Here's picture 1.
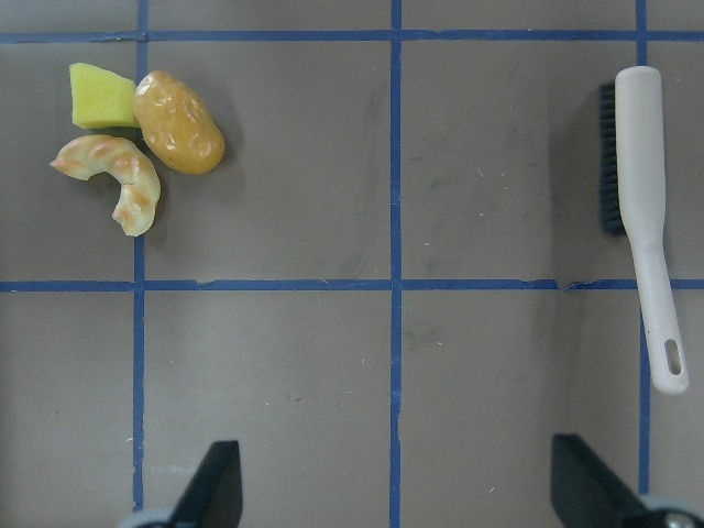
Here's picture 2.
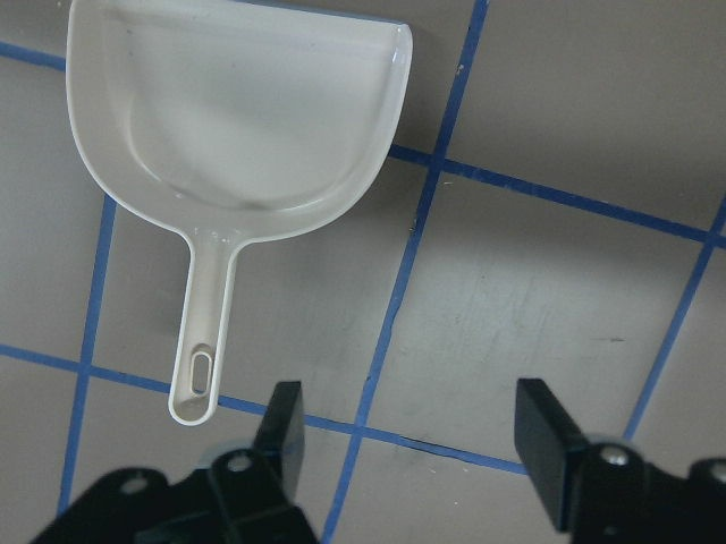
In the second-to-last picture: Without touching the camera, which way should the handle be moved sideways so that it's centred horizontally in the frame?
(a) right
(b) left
b

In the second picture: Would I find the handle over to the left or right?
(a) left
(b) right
a

